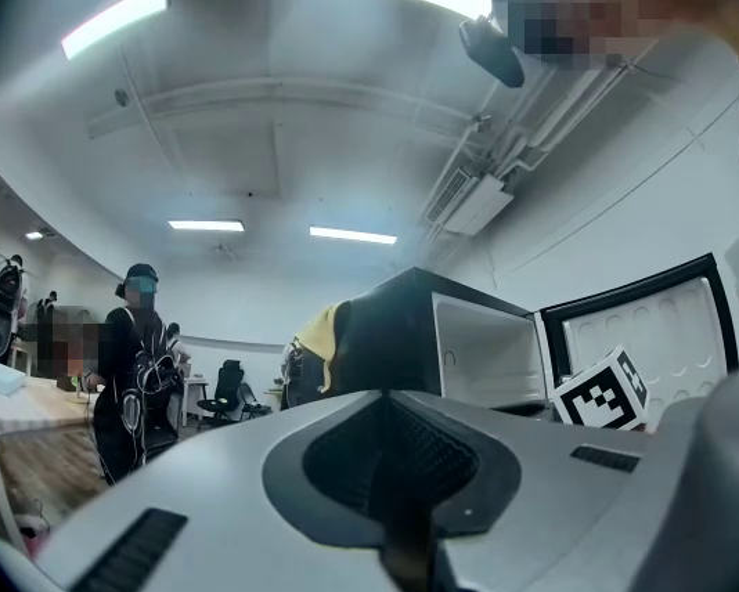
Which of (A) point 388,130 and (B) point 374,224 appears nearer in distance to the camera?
(A) point 388,130

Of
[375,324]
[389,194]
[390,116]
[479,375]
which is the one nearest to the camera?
[375,324]

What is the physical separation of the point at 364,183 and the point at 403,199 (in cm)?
67.6

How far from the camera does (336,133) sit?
205.3cm

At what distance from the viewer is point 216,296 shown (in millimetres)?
3667

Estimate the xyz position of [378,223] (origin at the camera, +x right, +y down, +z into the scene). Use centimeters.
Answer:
(14.6, -129.3, 357.3)

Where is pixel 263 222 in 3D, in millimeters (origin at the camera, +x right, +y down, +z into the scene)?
(-1914, -1303, 3455)

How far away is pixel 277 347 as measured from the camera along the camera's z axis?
3.803m

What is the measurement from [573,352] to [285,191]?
3506 mm

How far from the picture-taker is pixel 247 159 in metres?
2.301

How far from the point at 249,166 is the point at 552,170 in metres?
3.832

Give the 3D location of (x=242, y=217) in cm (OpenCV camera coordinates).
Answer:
(-226.4, -135.4, 331.6)

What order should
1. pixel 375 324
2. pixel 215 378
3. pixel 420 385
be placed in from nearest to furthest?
pixel 420 385
pixel 375 324
pixel 215 378

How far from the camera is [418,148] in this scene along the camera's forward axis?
2.191m

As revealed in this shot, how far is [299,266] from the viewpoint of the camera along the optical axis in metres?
4.186

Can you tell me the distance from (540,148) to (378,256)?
3.527 m

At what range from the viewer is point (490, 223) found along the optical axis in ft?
9.017

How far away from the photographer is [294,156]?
7.645ft

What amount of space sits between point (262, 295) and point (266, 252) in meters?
0.925

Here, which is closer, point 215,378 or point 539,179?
point 539,179

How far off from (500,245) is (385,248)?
2271 mm

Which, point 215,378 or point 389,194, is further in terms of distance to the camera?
point 215,378

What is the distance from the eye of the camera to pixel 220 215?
10.488 feet
